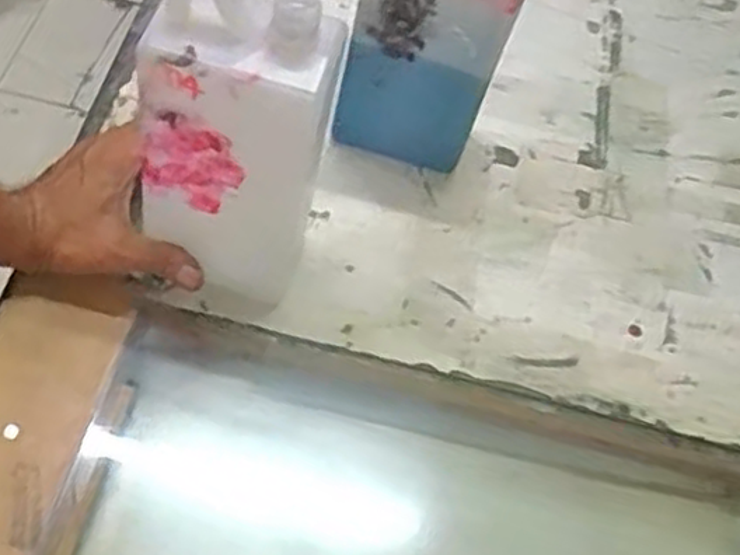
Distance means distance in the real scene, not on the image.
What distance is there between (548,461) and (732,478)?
10.8cm

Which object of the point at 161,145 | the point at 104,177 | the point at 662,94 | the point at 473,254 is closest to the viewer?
the point at 161,145

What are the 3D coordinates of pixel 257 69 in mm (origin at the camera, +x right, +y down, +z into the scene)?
(-54, -99, 423)

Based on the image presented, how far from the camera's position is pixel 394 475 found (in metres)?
0.57

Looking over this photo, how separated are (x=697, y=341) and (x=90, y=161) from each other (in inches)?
16.01

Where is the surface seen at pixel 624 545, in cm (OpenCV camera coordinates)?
(15.0, 16.0, 57.2)

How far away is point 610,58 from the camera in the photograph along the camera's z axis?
29.22 inches

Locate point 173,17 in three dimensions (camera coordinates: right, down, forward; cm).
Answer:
(-9.7, -12.7, 43.1)

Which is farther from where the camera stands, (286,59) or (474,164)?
(474,164)

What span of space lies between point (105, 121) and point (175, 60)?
0.756 ft

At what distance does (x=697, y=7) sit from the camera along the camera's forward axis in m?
0.79

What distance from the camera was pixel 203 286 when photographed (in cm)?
56.6

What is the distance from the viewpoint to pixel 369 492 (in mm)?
559

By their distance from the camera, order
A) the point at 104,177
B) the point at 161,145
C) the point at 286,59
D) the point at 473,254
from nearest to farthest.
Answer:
1. the point at 286,59
2. the point at 161,145
3. the point at 104,177
4. the point at 473,254

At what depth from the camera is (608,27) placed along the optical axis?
0.76 meters

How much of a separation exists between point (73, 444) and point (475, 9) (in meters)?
0.34

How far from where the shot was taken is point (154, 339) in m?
0.57

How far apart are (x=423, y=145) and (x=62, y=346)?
274mm

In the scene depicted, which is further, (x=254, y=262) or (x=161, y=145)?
(x=254, y=262)

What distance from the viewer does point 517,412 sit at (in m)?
0.58

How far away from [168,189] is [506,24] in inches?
8.62

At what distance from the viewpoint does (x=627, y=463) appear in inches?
23.18

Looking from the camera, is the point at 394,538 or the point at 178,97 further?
the point at 394,538
